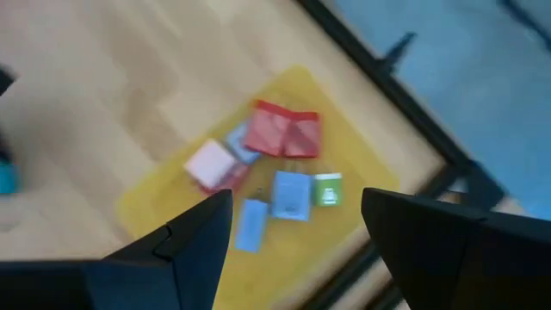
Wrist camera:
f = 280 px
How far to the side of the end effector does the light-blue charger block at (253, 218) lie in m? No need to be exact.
0.03 left
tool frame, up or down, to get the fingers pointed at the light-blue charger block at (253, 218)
down
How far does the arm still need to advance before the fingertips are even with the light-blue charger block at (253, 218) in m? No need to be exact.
0.17
